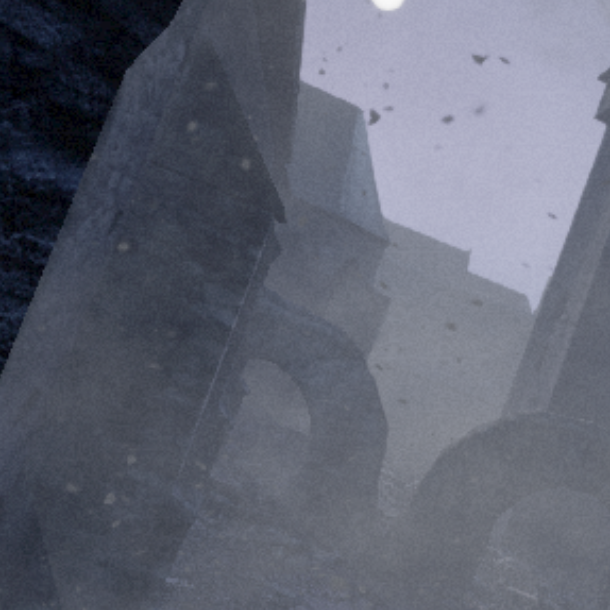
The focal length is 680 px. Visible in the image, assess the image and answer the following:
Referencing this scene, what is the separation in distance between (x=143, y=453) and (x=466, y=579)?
789cm

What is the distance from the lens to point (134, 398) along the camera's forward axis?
638 centimetres

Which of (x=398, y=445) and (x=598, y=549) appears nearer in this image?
(x=598, y=549)

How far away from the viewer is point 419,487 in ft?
39.9

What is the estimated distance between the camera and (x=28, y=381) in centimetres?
562

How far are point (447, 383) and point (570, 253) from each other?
18.7 meters

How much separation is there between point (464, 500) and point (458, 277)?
4503cm

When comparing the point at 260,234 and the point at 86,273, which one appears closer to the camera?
the point at 86,273

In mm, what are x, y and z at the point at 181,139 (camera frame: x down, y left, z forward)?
(-1505, 1059, 6288)

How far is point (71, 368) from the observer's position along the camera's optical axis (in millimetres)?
6377

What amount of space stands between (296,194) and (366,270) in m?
3.96

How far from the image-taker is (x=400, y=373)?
125 ft

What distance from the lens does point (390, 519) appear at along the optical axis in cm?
1708

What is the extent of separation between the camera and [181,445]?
639 cm

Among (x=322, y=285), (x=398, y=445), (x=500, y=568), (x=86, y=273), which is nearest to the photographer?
(x=86, y=273)

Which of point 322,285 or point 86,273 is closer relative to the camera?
point 86,273

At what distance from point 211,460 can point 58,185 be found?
9397 mm

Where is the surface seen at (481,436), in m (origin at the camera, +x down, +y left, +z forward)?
(2.34, -3.20, 11.94)

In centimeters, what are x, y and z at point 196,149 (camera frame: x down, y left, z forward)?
(-141, 93, 629)

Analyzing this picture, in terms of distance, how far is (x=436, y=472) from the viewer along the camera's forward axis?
1207 centimetres

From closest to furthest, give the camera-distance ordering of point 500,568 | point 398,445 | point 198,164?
point 198,164, point 500,568, point 398,445

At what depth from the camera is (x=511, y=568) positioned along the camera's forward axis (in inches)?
619

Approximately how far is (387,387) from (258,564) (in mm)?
27890
